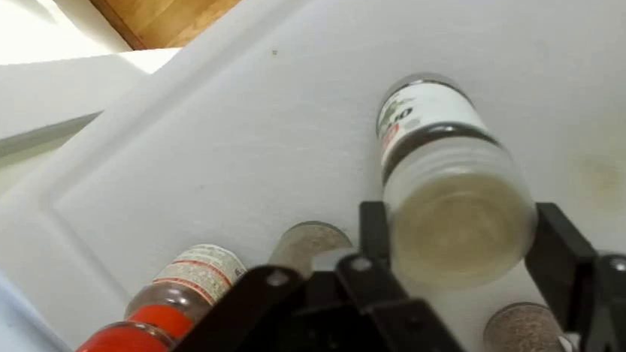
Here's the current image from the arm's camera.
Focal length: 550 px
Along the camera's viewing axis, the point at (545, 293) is 149 mm out.
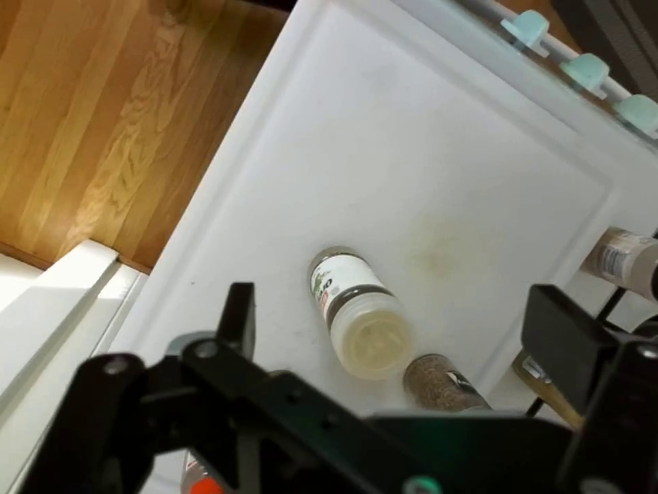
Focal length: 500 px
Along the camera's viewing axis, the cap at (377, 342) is 268 mm out.
